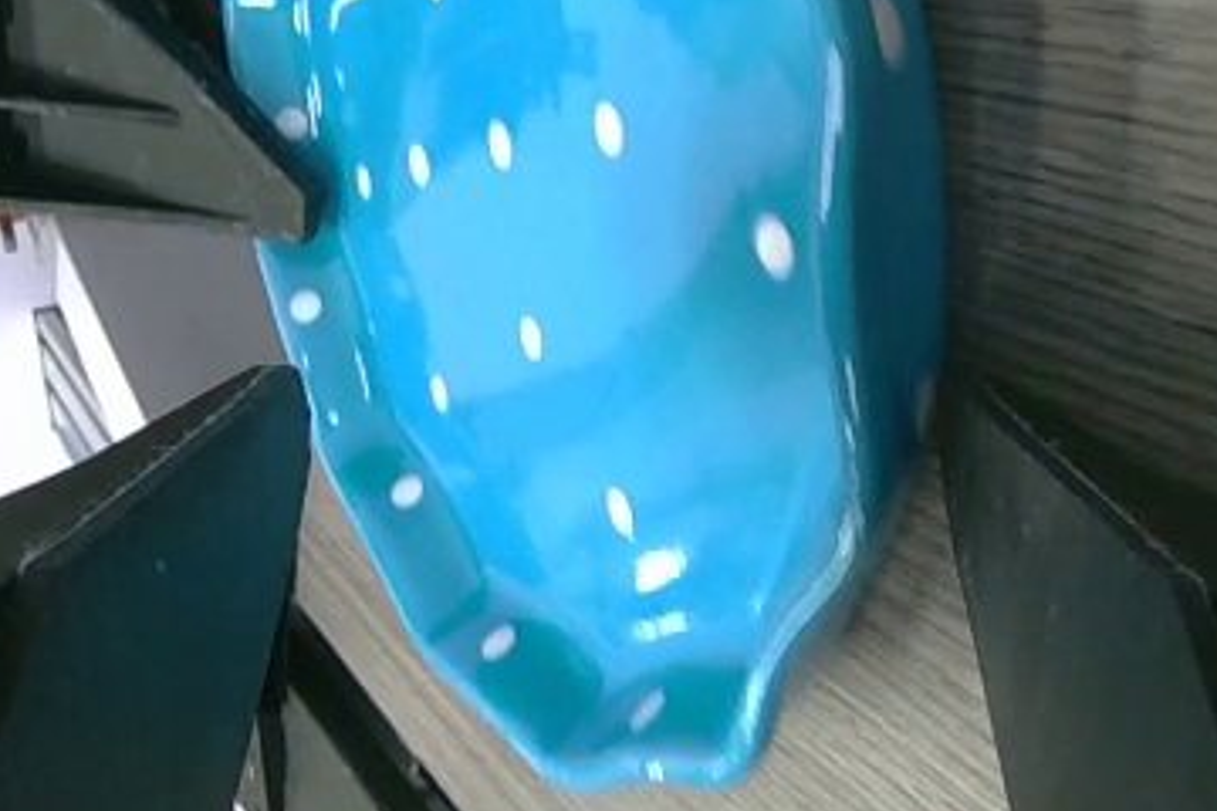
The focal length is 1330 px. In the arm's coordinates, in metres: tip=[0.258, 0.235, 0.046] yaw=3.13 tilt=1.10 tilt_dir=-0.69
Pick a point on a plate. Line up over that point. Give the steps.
Plate: pixel (576, 18)
Spot straight below the gripper: (809, 365)
Gap right in the picture ≈ -0.050 m
Gap up in the picture ≈ 0.038 m
Picture right, in the arm's axes = (cos(yaw), sin(yaw)) = (cos(3.13), sin(3.13)) = (-1.000, 0.012)
Picture up, in the arm's axes = (-sin(yaw), cos(yaw)) = (-0.012, -1.000)
Move = gap right · picture right + gap up · picture up = -0.050 · (-1.000, 0.012) + 0.038 · (-0.012, -1.000) = (0.050, -0.039) m
Goal = tip + move = (0.258, 0.235) + (0.050, -0.039) = (0.308, 0.196) m
Distance to move = √(0.050² + (-0.039)²) = 0.063 m
Already lined up (within 0.02 m)? 0.063 ≥ 0.02, so no
